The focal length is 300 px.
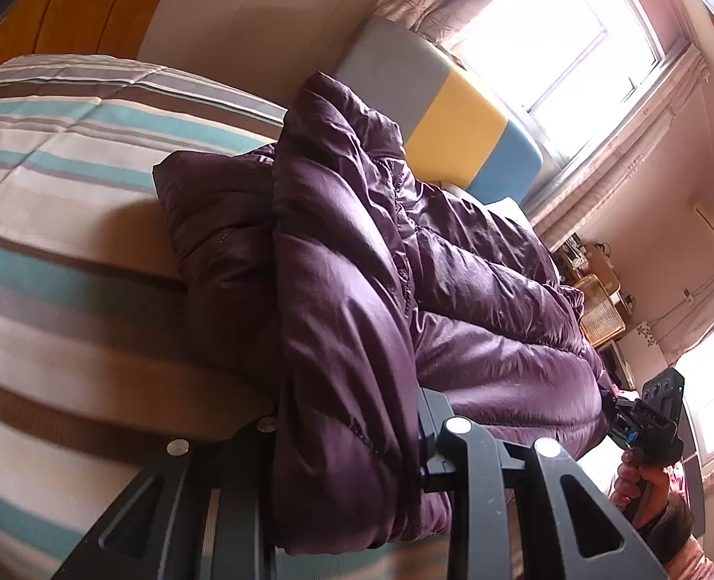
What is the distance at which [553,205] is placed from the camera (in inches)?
58.16

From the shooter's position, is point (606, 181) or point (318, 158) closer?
point (318, 158)

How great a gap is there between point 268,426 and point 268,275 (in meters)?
0.06

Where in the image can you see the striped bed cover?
(66, 222)

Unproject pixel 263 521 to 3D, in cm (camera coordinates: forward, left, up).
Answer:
(5.1, 2.1, -5.2)

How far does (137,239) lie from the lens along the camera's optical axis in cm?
14.1

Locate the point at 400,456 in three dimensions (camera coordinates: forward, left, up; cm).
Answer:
(7.6, -1.2, -4.7)

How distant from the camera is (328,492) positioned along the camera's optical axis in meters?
0.06

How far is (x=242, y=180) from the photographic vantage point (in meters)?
0.14

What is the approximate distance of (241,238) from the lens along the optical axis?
0.401 feet

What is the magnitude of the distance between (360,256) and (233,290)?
54 mm

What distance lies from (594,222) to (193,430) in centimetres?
250.3

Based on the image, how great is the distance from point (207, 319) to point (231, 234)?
0.126 ft

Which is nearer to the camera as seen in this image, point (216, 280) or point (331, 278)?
point (331, 278)

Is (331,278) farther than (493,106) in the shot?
No

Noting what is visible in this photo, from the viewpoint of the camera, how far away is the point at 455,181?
1215 mm

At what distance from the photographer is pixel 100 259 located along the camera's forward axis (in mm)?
119

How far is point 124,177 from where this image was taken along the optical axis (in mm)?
158
